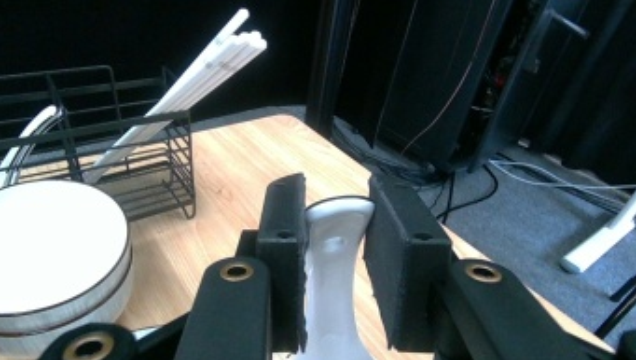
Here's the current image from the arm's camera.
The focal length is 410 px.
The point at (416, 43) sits 149.5 cm from the camera.
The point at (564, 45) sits 169.7 cm from the camera.
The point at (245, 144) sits 56.9 cm from the camera.
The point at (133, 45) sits 119.2 cm from the camera.
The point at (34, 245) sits 25.6 cm from the camera.
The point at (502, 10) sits 126.8 cm from the camera.
